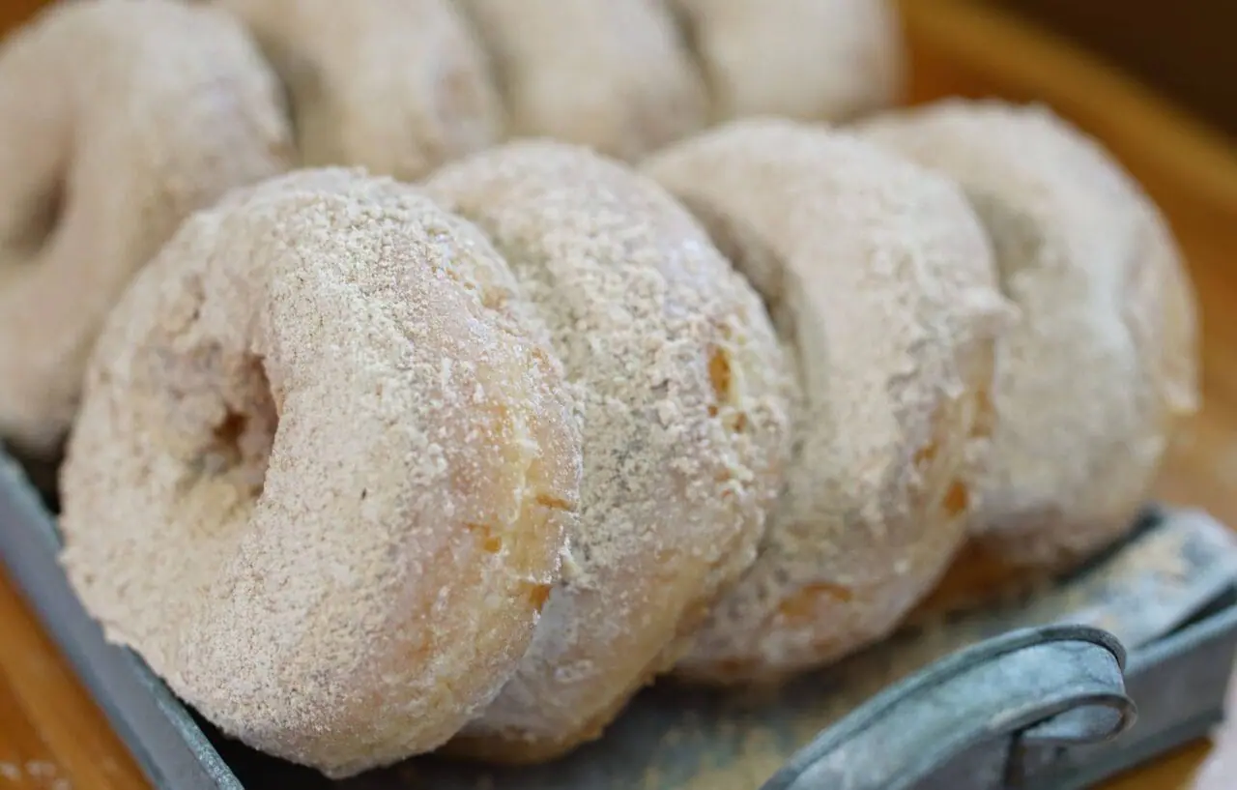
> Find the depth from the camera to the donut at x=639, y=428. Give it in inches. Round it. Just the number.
11
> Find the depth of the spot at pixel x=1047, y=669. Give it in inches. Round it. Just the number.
11
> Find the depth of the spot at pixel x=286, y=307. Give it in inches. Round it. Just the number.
11
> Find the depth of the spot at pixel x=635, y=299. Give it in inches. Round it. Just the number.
11
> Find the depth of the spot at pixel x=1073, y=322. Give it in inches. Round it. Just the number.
13
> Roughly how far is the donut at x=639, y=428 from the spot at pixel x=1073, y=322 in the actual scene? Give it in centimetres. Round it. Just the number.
9
